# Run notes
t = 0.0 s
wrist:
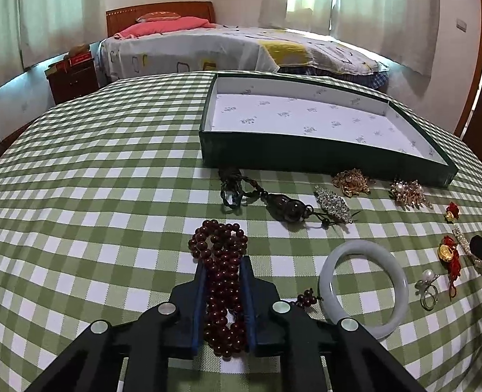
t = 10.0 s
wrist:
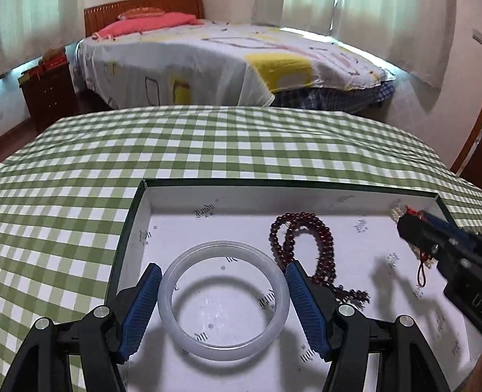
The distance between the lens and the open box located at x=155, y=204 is 18.0 cm.
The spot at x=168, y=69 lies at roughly 54.0 cm from the camera.
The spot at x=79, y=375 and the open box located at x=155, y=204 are 15.4 cm apart.
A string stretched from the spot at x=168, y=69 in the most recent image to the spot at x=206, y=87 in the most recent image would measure 17.5 cm.
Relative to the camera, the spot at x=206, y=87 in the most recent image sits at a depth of 47.9 cm.
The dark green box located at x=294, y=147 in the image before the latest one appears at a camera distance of 18.2 cm.
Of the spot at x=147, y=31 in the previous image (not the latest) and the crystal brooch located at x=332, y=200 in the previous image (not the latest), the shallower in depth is the crystal brooch located at x=332, y=200 in the previous image (not the latest).
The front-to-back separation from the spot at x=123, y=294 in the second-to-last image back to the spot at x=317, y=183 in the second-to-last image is 8.3 cm.
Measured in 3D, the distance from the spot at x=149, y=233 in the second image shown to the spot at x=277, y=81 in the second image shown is 42.7 cm.
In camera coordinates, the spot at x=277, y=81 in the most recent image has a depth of 44.5 cm.
